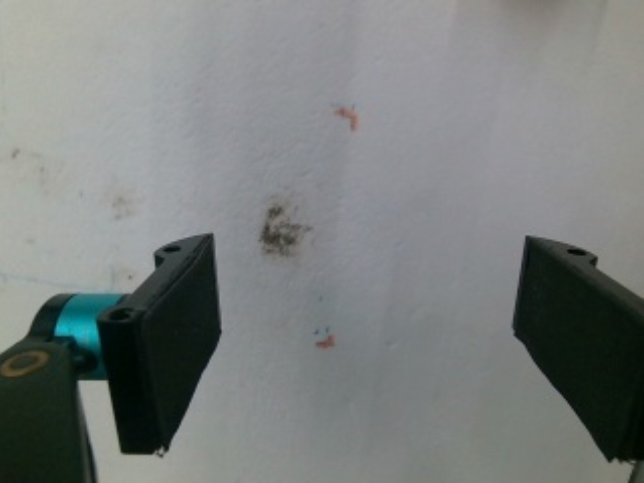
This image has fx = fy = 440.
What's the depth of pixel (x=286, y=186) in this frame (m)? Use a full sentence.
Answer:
From where the picture was taken, pixel (x=286, y=186) is about 0.193 m away.
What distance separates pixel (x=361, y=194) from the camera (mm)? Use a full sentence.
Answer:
The depth of pixel (x=361, y=194) is 190 mm.
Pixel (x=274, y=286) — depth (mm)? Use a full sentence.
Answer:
Pixel (x=274, y=286) appears at a camera distance of 205 mm.
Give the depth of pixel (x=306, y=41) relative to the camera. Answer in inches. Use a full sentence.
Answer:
The range from the camera to pixel (x=306, y=41) is 7.0 in.
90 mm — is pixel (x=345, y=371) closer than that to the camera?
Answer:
No
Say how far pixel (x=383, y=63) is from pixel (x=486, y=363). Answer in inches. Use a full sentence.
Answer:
A string stretched from pixel (x=383, y=63) to pixel (x=486, y=363) would measure 5.6 in.
